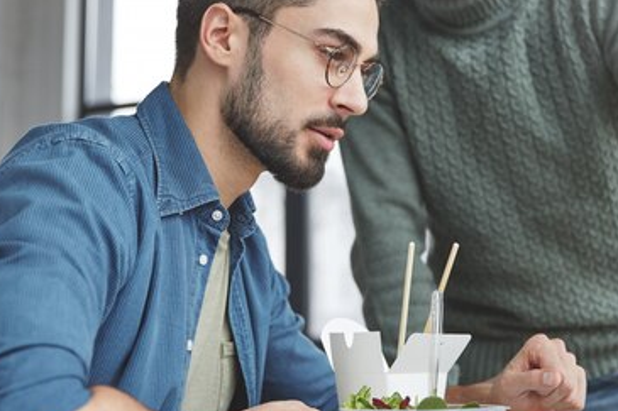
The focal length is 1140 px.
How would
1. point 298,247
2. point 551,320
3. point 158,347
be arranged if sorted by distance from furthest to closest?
point 298,247, point 551,320, point 158,347

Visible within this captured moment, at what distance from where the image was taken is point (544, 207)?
1.83 meters

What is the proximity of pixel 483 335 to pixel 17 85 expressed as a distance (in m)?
3.18

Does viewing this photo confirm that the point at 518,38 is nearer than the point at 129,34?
Yes

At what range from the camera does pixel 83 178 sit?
3.61 ft

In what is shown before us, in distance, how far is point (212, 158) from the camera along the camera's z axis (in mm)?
1359

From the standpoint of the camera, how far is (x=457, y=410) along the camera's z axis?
1.01 meters

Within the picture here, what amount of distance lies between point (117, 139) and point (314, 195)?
256cm

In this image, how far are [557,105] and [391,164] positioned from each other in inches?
11.3

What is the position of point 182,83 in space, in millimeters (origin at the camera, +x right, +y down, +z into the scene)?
(-157, -151, 1416)

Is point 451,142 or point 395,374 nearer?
point 395,374

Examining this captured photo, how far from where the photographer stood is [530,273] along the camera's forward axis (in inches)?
71.4

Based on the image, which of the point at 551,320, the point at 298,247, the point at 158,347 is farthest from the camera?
the point at 298,247

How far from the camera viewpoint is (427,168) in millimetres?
1874

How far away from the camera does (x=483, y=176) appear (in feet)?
6.08

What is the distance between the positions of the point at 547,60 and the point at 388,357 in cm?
56

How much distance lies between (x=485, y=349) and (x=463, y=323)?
0.06m

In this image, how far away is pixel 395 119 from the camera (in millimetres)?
1926

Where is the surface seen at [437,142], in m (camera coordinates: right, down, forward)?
(0.21, -0.10, 1.88)

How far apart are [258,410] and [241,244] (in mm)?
296

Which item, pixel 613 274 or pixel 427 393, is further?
pixel 613 274

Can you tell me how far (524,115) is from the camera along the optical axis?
1.84m

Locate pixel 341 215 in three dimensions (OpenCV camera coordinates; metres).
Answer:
(0.11, 0.03, 3.75)
